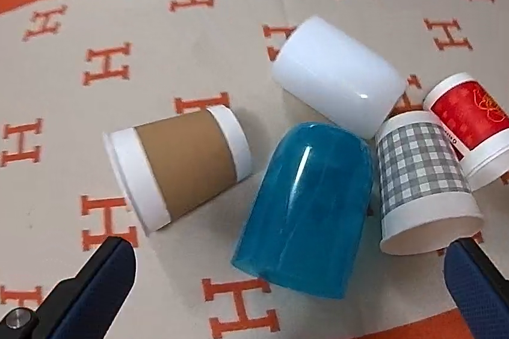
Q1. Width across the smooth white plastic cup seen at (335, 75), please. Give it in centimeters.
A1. 6.1 centimeters

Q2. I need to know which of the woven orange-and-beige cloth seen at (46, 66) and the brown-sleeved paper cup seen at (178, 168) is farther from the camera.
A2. the woven orange-and-beige cloth

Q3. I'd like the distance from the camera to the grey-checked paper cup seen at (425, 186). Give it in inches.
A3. 8.4 inches

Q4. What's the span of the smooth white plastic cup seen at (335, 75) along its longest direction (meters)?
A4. 0.093 meters

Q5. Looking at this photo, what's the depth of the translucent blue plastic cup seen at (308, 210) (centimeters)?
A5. 21.4 centimeters

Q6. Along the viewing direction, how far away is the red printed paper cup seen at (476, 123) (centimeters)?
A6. 24.3 centimeters

